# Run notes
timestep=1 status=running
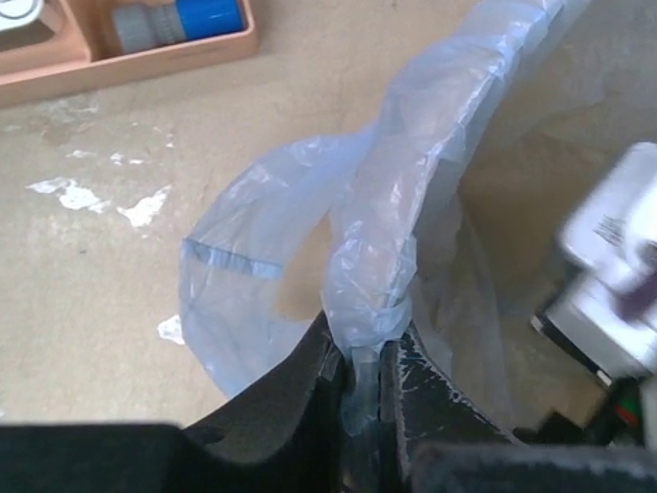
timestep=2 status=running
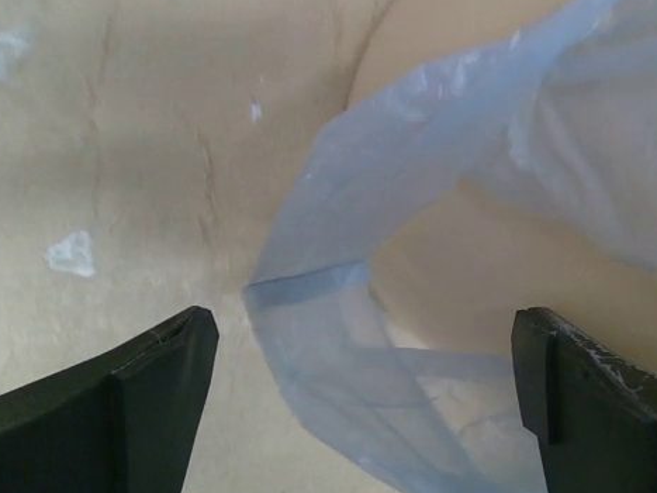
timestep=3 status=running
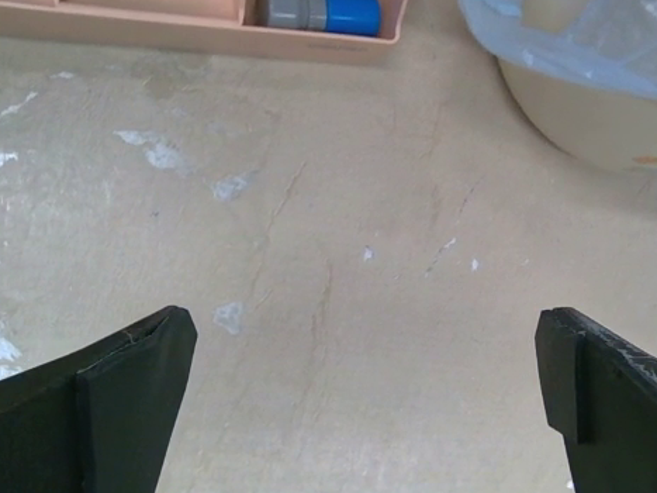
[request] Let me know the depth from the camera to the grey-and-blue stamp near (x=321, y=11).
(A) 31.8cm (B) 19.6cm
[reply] A
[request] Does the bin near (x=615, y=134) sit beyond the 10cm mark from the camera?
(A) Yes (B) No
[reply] A
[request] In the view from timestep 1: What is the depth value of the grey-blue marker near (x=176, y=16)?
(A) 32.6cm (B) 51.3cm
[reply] A
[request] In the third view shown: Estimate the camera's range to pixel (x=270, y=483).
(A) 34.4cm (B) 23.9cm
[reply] A
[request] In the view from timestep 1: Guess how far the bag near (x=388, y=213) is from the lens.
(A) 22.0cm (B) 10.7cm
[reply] B
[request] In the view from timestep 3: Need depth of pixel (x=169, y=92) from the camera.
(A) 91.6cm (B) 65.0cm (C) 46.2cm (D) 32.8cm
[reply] D
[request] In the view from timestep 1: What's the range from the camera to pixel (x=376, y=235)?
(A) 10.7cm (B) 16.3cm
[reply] A
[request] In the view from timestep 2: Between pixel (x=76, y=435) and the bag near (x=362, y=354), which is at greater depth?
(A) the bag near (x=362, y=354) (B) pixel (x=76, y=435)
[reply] A
